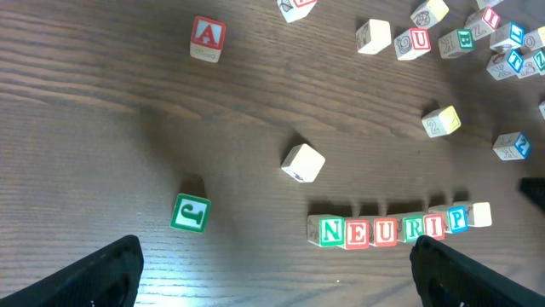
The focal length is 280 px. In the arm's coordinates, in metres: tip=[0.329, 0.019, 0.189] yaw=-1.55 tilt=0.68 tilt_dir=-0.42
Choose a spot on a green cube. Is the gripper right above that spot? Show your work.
Green cube: at (192, 209)
Going straight down, the gripper lands at: (209, 213)
Gap right in the image ≈ -0.019 m
Gap up in the image ≈ 0.006 m
Image right, in the arm's axes = (cos(yaw), sin(yaw)) = (cos(-1.55), sin(-1.55)) = (0.021, -1.000)
Image up, in the arm's axes = (-sin(yaw), cos(yaw)) = (1.000, 0.021)
Move = gap right × image right + gap up × image up = -0.019 × (0.021, -1.000) + 0.006 × (1.000, 0.021) = (0.006, 0.019) m
Goal = tip + move = (0.329, 0.019) + (0.006, 0.019) = (0.335, 0.038) m
Distance to move = √(0.006² + 0.019²) = 0.01992 m
Lined up (within 0.02 m)? 0.01992 < 0.02, so yes
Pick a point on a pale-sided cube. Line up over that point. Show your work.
Pale-sided cube: at (373, 34)
Going straight down, the gripper lands at: (209, 213)
Gap right in the image ≈ 0.180 m
Gap up in the image ≈ 0.213 m
Image right, in the arm's axes = (cos(yaw), sin(yaw)) = (cos(-1.55), sin(-1.55)) = (0.021, -1.000)
Image up, in the arm's axes = (-sin(yaw), cos(yaw)) = (1.000, 0.021)
Move = gap right × image right + gap up × image up = 0.180 × (0.021, -1.000) + 0.213 × (1.000, 0.021) = (0.217, -0.176) m
Goal = tip + move = (0.329, 0.019) + (0.217, -0.176) = (0.546, -0.157) m
Distance to move = √(0.217² + (-0.176)²) = 0.279 m
Lined up already (within 0.02 m)? 0.279 ≥ 0.02, so no
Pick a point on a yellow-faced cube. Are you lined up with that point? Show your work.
Yellow-faced cube: at (441, 122)
Going straight down, the gripper lands at: (209, 213)
Gap right in the image ≈ 0.284 m
Gap up in the image ≈ 0.115 m
Image right, in the arm's axes = (cos(yaw), sin(yaw)) = (cos(-1.55), sin(-1.55)) = (0.021, -1.000)
Image up, in the arm's axes = (-sin(yaw), cos(yaw)) = (1.000, 0.021)
Move = gap right × image right + gap up × image up = 0.284 × (0.021, -1.000) + 0.115 × (1.000, 0.021) = (0.121, -0.282) m
Goal = tip + move = (0.329, 0.019) + (0.121, -0.282) = (0.450, -0.263) m
Distance to move = √(0.121² + (-0.282)²) = 0.307 m
Lined up (within 0.02 m)? 0.307 ≥ 0.02, so no
